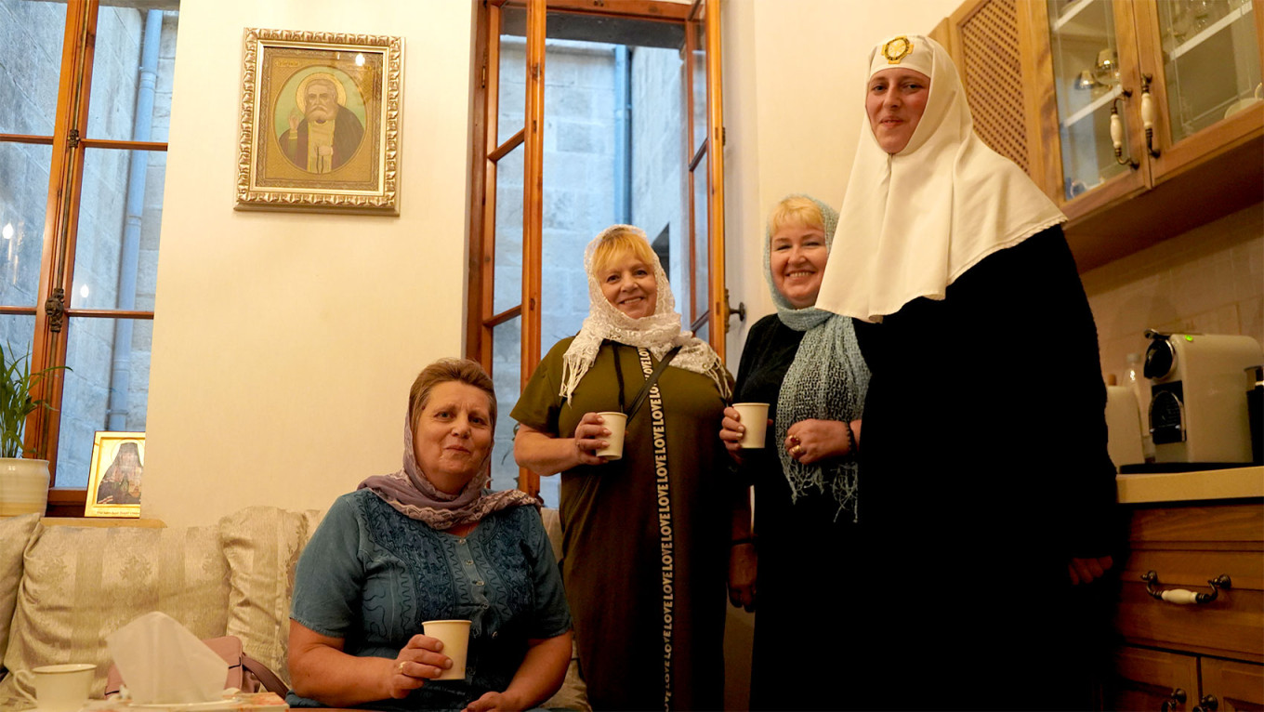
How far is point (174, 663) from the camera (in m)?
1.151
